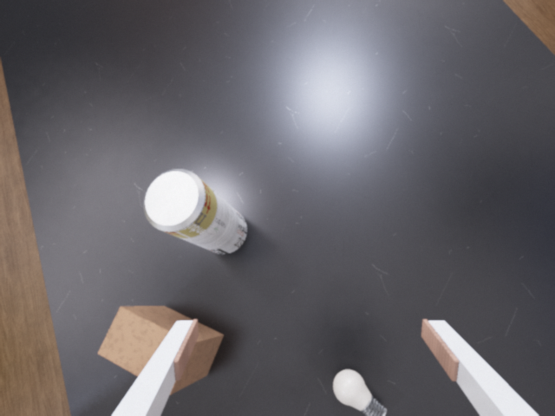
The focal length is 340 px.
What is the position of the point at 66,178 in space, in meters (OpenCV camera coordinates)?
(-0.286, -0.039, 0.457)

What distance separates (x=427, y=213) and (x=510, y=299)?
0.11 meters

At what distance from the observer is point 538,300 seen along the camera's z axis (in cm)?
31.9

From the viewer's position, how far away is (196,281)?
38.5 centimetres

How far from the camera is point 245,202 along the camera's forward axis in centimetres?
40.0

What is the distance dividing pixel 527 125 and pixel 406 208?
16.0cm

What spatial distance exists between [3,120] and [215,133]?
4.601 ft

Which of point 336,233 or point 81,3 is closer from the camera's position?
point 336,233

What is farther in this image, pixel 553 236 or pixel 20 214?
pixel 20 214

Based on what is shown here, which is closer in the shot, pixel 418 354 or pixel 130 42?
pixel 418 354

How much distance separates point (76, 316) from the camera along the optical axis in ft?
1.31

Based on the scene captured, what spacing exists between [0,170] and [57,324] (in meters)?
1.23

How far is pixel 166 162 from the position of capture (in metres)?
0.43

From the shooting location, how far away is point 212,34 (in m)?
0.48

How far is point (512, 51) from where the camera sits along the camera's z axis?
1.282ft

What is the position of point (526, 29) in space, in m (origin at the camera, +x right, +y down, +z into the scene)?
(0.292, -0.210, 0.395)

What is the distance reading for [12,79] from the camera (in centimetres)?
52.8
